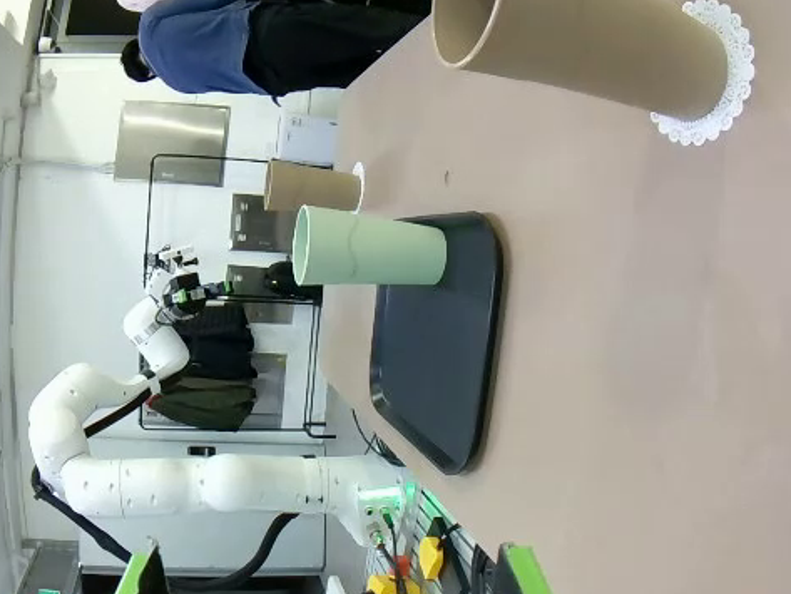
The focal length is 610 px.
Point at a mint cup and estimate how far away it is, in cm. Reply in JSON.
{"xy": [340, 248], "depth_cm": 60.4}
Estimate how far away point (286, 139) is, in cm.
390.4
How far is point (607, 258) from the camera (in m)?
0.380
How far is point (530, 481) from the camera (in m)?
0.473
